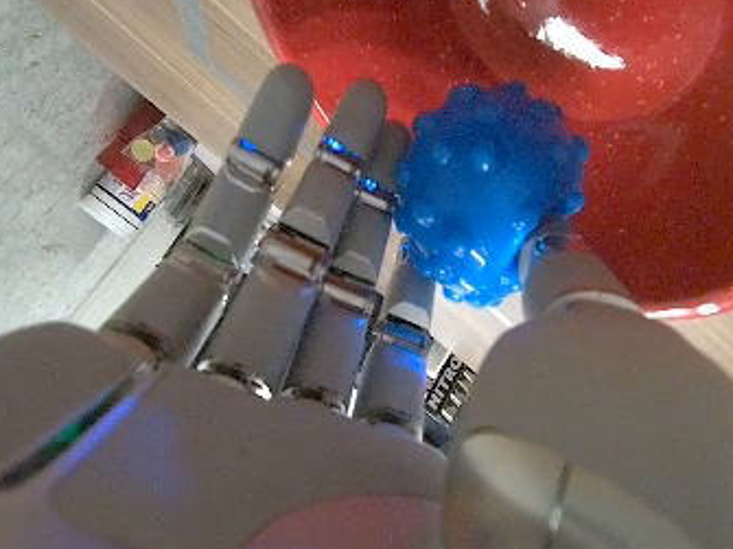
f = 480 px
Tell me how far into the scene the surface at (128,20) sits, measured from the camera.
[A] 1.167 m
[B] 0.707 m
[C] 0.429 m
=> [C]
For my depth test, please say which of the surface at (189,195) and the surface at (681,152) is the farther object.
[A] the surface at (189,195)
[B] the surface at (681,152)
=> [A]
Order the surface at (1,79) and the surface at (215,123) by distance to the camera: which is closest?
[A] the surface at (1,79)
[B] the surface at (215,123)
=> [B]
Tell me how far into the scene the surface at (419,71) sits, measured from the camera.
[A] 0.194 m
[B] 0.093 m
[C] 0.847 m
[D] 0.405 m
=> [A]
How much distance separates the camera from the surface at (530,16)?
[A] 0.086 m
[B] 0.160 m
=> [B]
